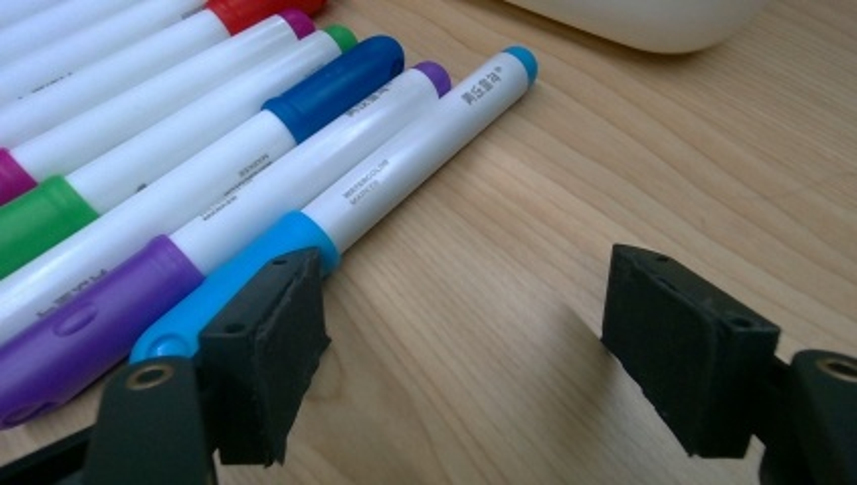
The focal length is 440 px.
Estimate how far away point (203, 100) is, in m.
0.120
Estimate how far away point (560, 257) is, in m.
0.117
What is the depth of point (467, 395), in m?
0.099
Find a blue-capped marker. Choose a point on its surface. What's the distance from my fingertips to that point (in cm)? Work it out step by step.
Where the fingertips would meet: at (462, 268), depth ≈ 11.2 cm
Blue-capped marker: at (338, 217), depth ≈ 10.7 cm
Ahead = object depth - fingertip depth = 10.7 - 11.2 = -0.5 cm
Right of the fingertips ≈ -3.1 cm
Down from the fingertips ≈ -1.3 cm
Distance = sqrt(ahead^2 + right^2 + down^2) = sqrt((-0.5)^2 + (-3.1)^2 + (-1.3)^2) = 3.4 cm
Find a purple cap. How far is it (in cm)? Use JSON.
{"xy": [69, 348], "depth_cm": 8.9}
